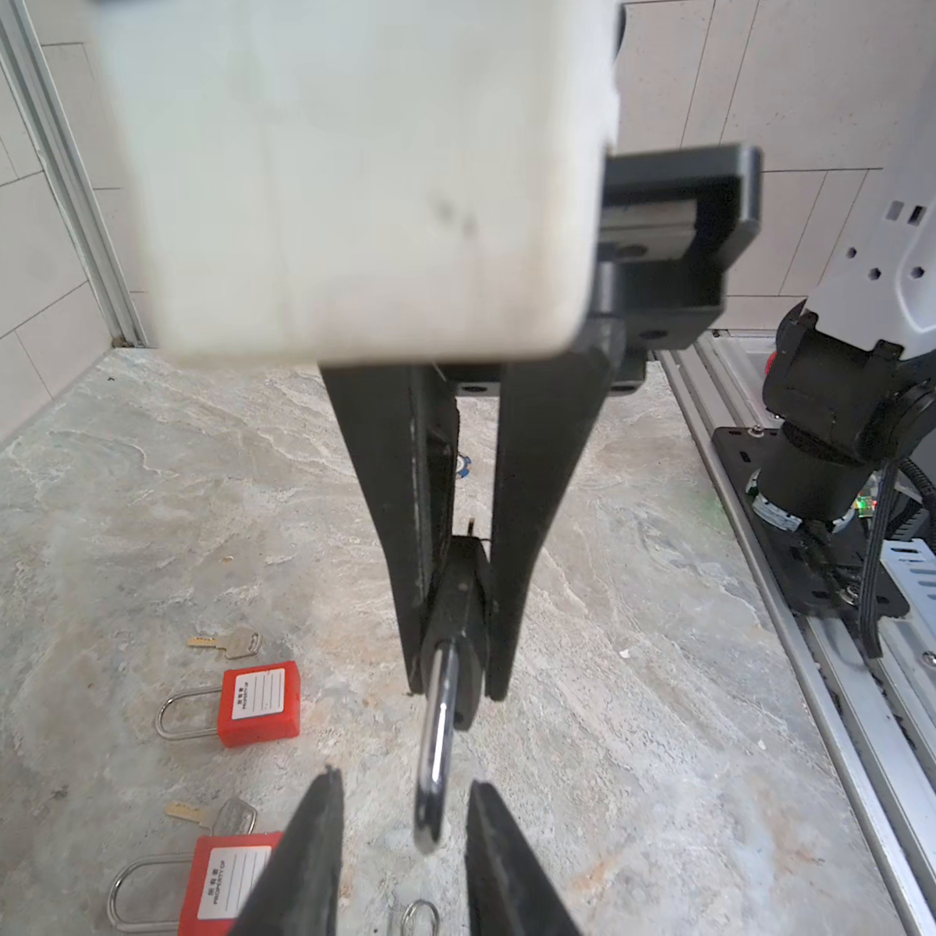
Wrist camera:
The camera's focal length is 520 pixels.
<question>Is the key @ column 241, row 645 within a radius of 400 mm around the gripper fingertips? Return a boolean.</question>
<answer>True</answer>
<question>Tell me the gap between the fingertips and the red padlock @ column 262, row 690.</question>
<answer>24.9 cm</answer>
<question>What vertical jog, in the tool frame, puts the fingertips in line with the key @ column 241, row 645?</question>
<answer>16.5 cm down</answer>
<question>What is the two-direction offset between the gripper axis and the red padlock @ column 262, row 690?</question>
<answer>8.1 cm left / 15.5 cm down</answer>
